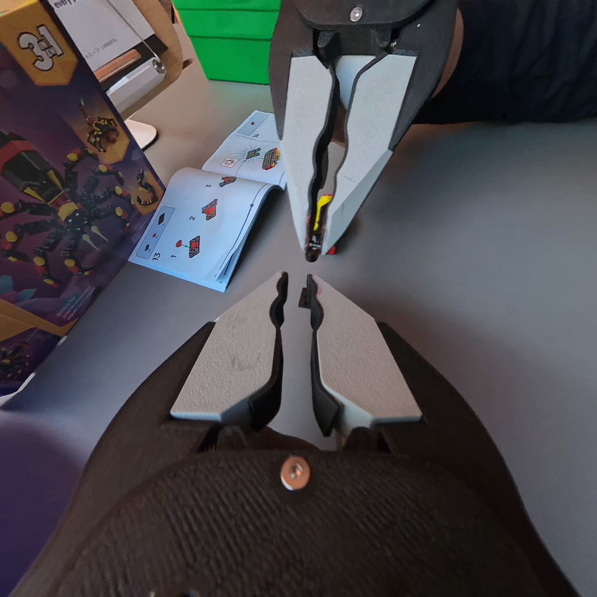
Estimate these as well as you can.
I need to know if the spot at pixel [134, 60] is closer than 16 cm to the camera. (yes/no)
no
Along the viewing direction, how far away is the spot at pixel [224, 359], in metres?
Roughly 0.079 m from the viewpoint.
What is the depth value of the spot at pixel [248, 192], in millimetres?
223 mm from the camera.
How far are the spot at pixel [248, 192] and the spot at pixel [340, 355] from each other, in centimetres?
Straight line: 19.1 cm.
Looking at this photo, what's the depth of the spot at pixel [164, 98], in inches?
14.8 in, roughly.
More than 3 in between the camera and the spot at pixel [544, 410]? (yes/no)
yes
